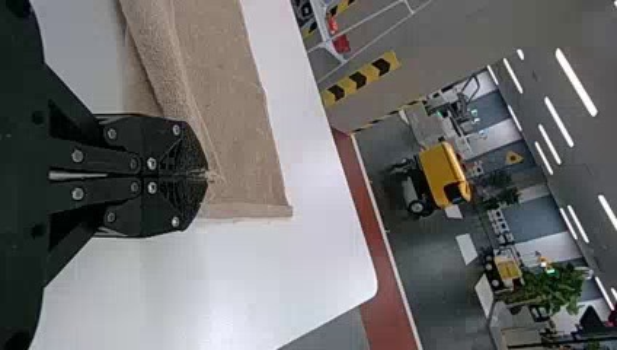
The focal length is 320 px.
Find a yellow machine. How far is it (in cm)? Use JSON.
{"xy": [440, 171], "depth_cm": 383.1}
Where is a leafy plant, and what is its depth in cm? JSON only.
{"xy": [553, 288], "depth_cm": 698.6}
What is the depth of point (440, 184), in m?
3.786
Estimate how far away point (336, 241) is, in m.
0.512
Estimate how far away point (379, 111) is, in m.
2.808
